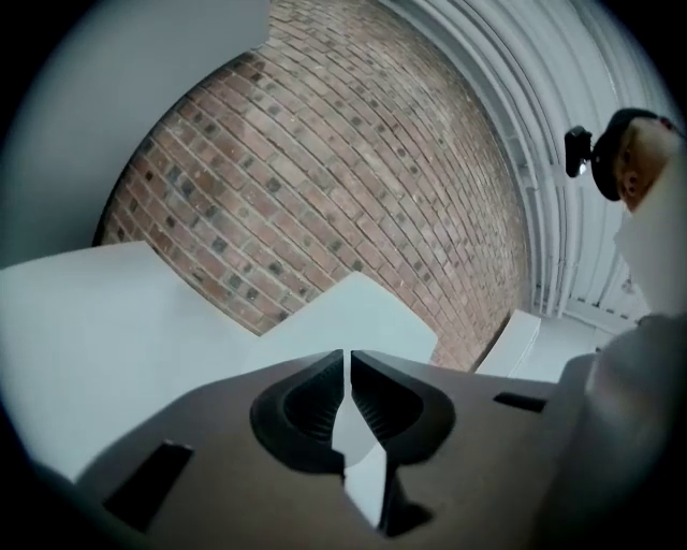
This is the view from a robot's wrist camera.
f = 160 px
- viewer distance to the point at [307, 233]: 468 mm
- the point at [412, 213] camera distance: 562 mm
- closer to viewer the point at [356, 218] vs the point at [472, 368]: the point at [356, 218]
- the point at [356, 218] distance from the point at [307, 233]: 164 mm
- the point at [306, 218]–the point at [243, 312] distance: 355 mm
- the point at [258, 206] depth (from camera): 408 mm
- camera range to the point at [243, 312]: 455 mm
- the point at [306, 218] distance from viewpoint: 457 mm
